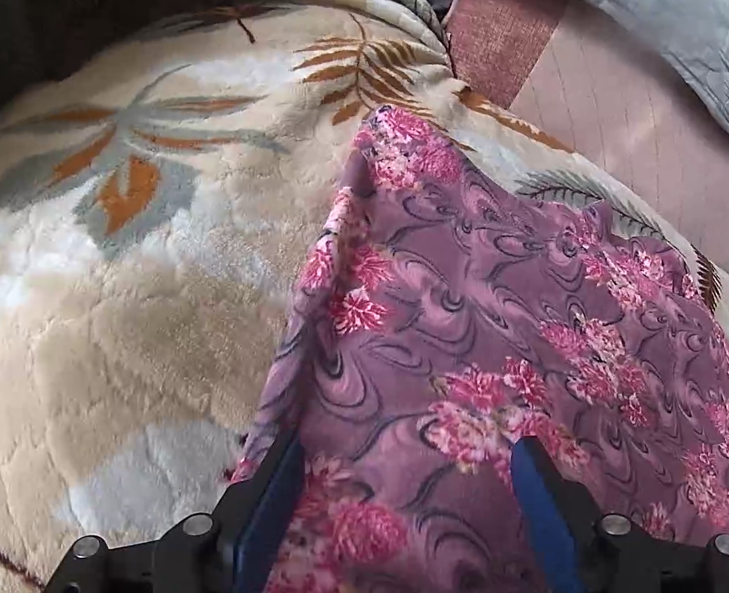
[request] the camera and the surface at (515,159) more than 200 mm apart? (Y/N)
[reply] Y.
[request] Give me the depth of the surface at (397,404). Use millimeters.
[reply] Depth: 130 mm.
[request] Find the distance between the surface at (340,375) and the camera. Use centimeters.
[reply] Maybe 13.3 cm.
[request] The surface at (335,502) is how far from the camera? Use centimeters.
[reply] 10.6 cm or so.
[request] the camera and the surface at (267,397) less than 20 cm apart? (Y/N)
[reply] Y.
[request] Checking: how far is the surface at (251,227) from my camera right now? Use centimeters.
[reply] It's 16.3 cm away.
